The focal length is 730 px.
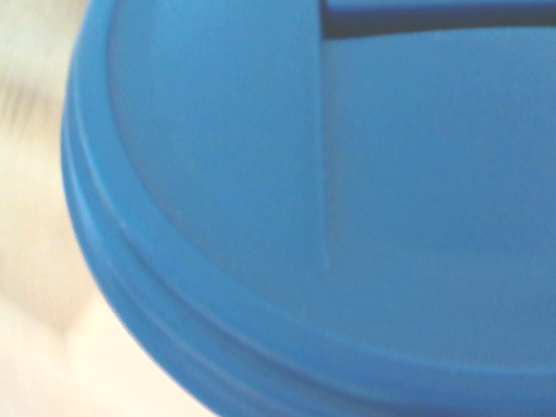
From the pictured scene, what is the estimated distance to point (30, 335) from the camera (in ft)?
1.561

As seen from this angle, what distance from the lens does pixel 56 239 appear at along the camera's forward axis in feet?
1.670

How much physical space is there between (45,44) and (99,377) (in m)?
0.300

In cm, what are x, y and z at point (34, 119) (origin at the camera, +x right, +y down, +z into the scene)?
(-18.6, -6.9, 57.6)

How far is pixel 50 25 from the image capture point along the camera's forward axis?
2.044 ft

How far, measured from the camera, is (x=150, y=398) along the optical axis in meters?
0.435

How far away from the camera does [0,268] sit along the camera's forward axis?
0.507m

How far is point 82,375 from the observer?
45.2cm

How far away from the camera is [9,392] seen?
459 millimetres

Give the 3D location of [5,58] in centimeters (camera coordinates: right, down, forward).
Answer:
(-22.0, -12.1, 60.8)

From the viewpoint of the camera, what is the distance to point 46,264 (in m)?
0.501

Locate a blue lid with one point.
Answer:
(386, 197)
